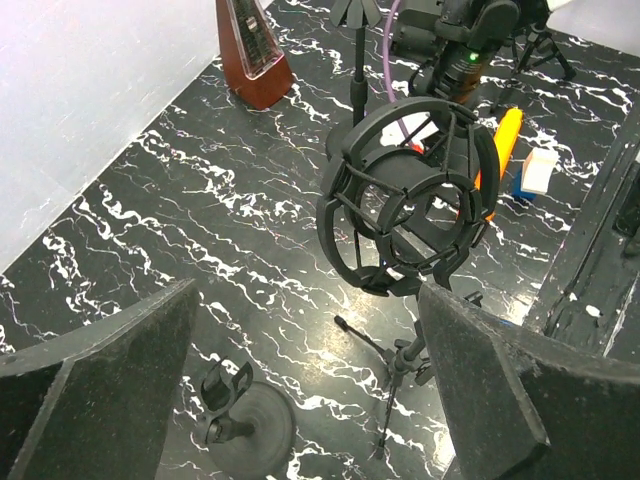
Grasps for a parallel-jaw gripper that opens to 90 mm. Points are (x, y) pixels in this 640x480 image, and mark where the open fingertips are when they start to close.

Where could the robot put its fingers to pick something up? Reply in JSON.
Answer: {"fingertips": [[516, 171], [556, 178]]}

